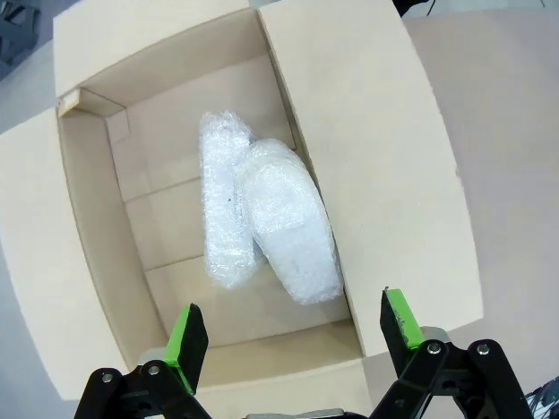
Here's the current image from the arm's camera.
**Question:** Is the point at (112, 321) nearer than 200 millimeters to the camera or not? Answer yes or no.
**Answer:** No.

**Question:** Which is at less depth: the point at (417, 339) or the point at (233, 401)?
**Answer:** point at (417, 339)

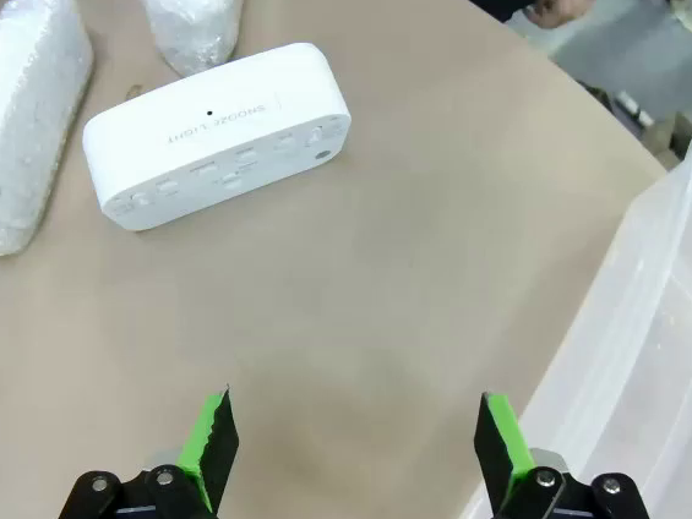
**Question:** Is the point at (368, 309) nearer than 470 millimeters to the camera or not? Answer yes or no.
**Answer:** Yes.

**Question:** Which is at less depth: the point at (636, 50) or the point at (408, 136)?
**Answer:** point at (408, 136)

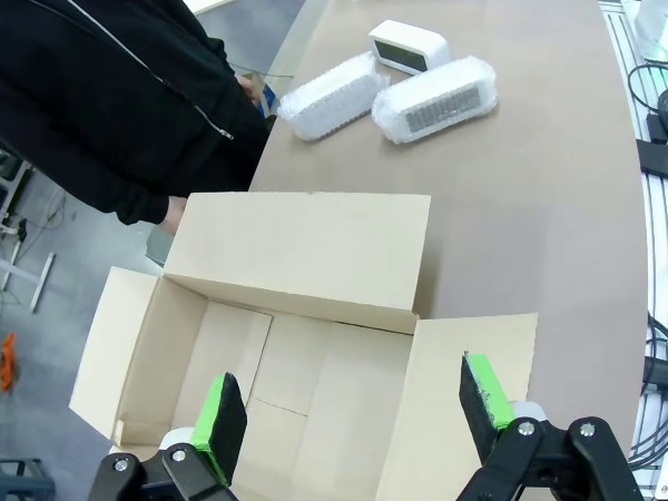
**Question:** Is the point at (520, 141) nearer than 1200 millimeters to the camera or not? Answer yes or no.
**Answer:** Yes.

**Question:** Which is at less depth: the point at (35, 205) or the point at (404, 102)?
**Answer:** point at (404, 102)

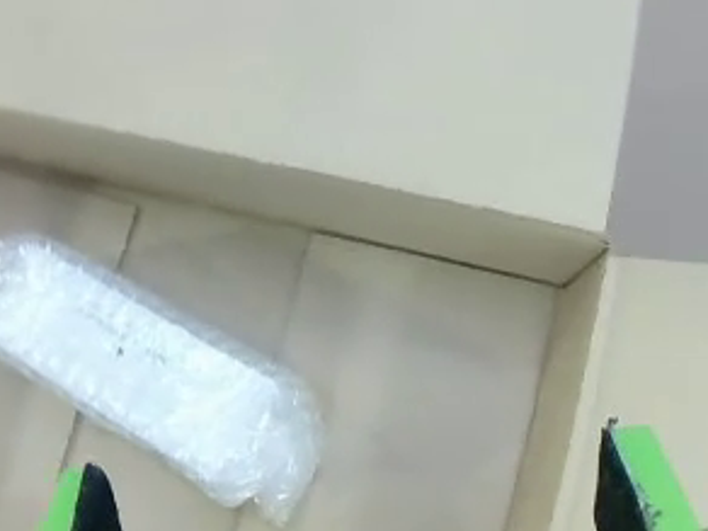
**Question:** Is the point at (398, 410) nearer than 800 millimeters to the camera or not? Answer yes or no.
**Answer:** Yes.

**Question:** Which is at less depth: the point at (517, 117) or the point at (292, 287)?
**Answer:** point at (517, 117)

